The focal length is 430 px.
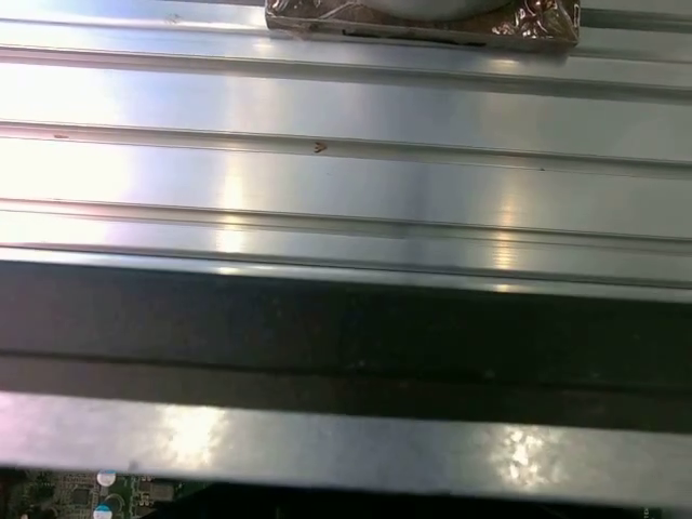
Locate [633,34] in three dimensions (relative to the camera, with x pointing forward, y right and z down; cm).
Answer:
(22.4, 15.3, -12.1)

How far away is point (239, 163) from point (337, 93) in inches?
2.46

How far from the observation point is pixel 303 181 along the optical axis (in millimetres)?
221

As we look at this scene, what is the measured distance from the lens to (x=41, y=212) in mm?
219

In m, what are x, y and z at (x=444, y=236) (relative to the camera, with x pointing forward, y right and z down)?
(0.220, 0.052, -0.014)

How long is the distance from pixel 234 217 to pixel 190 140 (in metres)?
0.047

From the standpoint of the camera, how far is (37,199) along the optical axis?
0.216 m

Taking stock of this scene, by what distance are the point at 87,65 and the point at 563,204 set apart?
258 millimetres

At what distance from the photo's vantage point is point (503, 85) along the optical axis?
0.223 meters

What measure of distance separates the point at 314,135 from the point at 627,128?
0.162m

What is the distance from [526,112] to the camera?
0.221m

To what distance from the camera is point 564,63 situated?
0.729 feet

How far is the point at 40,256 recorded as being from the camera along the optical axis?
218 millimetres

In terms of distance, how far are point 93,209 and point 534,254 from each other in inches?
8.96

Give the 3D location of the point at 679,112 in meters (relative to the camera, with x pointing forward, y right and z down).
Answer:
(0.220, 0.174, -0.078)

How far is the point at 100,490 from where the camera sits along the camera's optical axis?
7.12 inches

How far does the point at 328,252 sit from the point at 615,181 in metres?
0.153

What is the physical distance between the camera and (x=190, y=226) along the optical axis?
22.0cm
